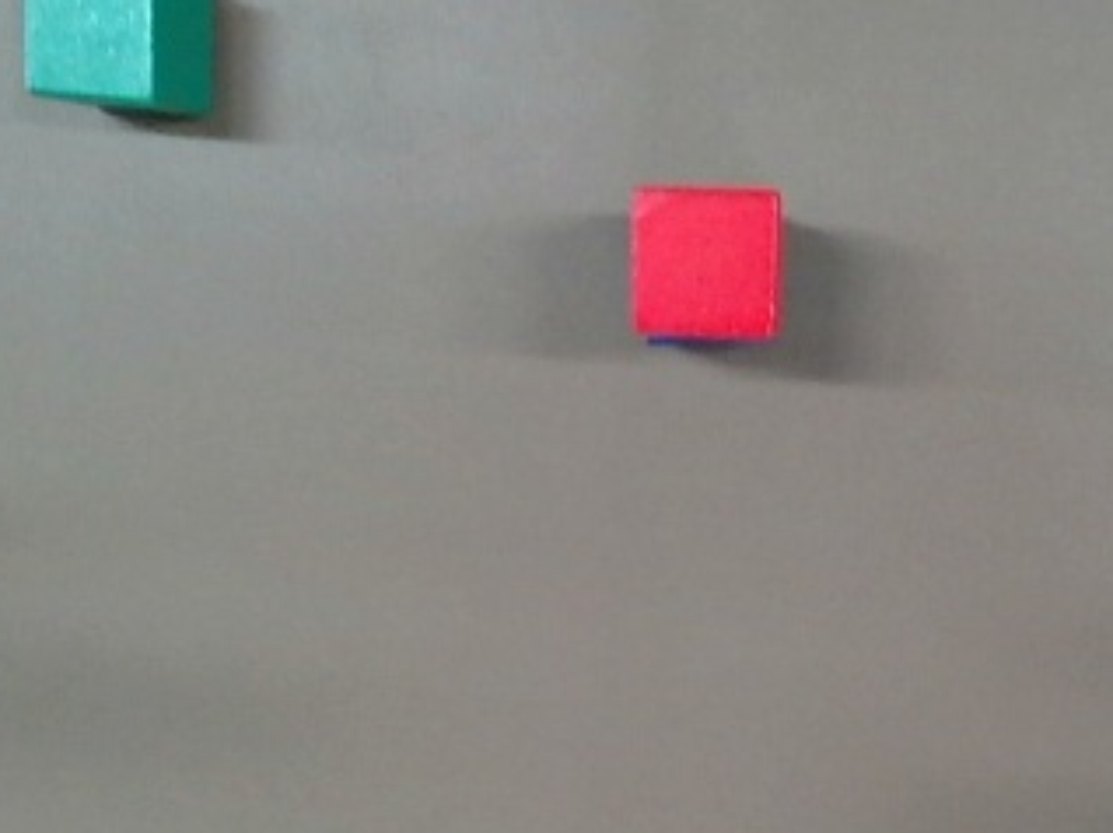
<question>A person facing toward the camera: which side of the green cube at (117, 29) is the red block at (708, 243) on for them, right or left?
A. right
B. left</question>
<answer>B</answer>
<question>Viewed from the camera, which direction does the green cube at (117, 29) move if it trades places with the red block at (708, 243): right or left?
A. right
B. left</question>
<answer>A</answer>
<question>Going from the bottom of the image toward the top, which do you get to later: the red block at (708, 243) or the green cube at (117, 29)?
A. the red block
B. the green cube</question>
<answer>B</answer>
